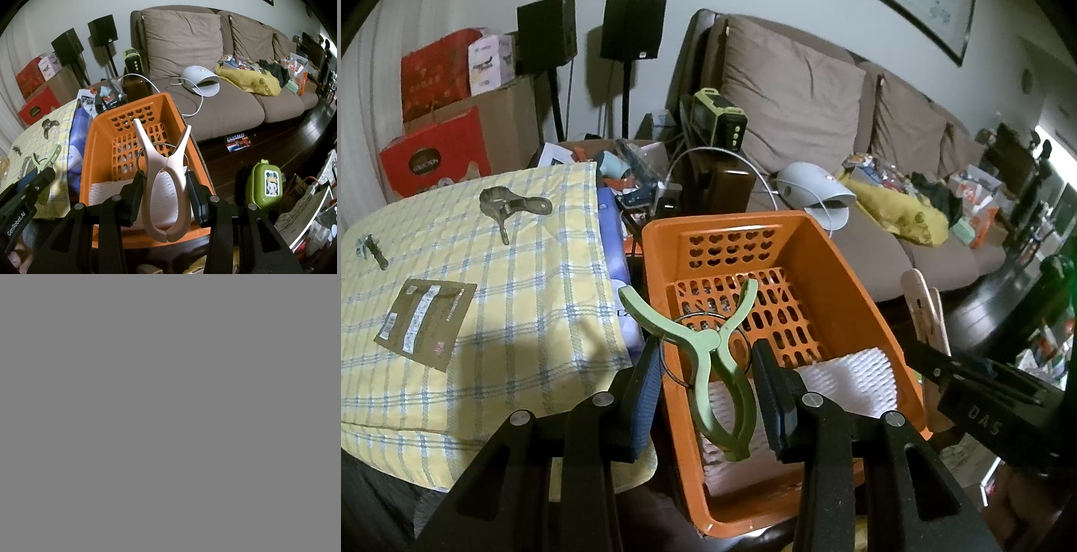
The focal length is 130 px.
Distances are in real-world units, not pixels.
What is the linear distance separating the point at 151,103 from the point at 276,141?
1074 mm

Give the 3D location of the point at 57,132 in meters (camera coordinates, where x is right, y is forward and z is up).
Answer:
(-0.300, 0.267, 0.020)

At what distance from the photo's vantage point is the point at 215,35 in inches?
24.18

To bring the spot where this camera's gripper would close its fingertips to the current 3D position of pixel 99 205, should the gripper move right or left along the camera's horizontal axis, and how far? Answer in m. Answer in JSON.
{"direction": "left", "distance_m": 0.046}

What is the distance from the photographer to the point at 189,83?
0.555 metres

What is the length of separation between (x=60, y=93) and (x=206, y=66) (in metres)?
0.934

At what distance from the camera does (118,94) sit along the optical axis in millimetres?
598

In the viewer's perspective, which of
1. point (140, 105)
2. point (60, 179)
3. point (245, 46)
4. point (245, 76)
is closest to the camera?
point (60, 179)

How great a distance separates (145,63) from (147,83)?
1.352 feet

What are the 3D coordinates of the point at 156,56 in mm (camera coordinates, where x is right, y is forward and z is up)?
(-51, 634, 474)

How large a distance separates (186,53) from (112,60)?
1.812ft

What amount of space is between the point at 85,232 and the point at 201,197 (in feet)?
0.251

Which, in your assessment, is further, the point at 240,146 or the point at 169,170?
the point at 240,146

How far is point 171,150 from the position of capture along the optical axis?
31.3 centimetres

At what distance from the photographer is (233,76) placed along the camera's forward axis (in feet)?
1.954

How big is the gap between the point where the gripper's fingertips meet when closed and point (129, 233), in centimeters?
17.4

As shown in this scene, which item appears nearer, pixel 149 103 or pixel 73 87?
pixel 149 103

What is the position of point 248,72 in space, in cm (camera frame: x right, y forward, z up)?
(45.7, 53.5, 36.9)

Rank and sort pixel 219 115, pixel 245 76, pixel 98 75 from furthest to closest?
1. pixel 98 75
2. pixel 245 76
3. pixel 219 115

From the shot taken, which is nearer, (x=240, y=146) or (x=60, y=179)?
(x=60, y=179)

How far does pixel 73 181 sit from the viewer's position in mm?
202

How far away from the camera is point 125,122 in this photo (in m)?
0.368

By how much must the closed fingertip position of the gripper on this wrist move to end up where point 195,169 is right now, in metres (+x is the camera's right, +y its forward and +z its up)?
(0.045, 0.064, -0.010)

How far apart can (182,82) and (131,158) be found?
0.479 meters

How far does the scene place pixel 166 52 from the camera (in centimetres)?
61.6

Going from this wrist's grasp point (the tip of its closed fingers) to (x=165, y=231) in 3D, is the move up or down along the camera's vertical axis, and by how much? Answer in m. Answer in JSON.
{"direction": "down", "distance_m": 0.050}

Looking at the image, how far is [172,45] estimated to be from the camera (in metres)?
0.601
